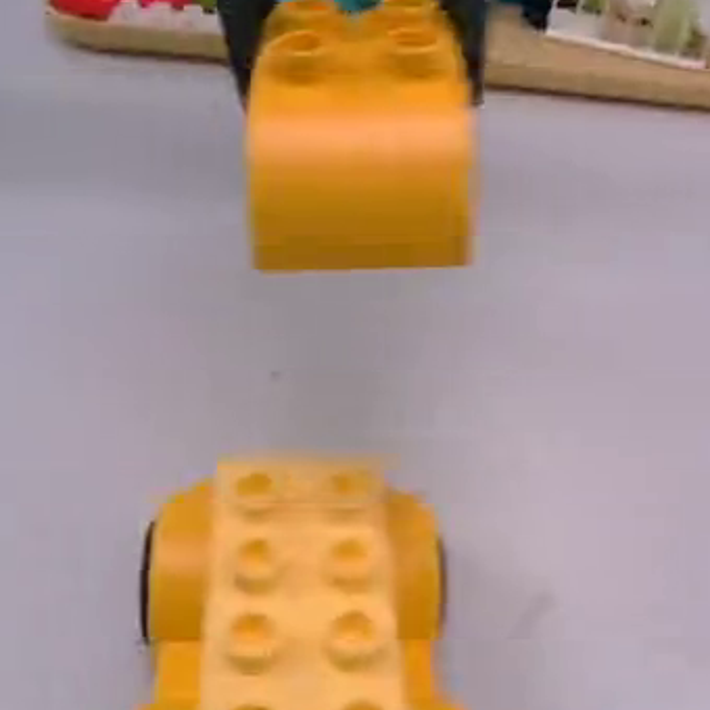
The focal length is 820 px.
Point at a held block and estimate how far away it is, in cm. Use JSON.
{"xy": [360, 155], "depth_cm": 11.8}
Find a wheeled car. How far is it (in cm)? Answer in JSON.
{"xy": [308, 646], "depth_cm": 13.1}
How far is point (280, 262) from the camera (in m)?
0.124
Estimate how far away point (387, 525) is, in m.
0.157
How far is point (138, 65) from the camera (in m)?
0.404
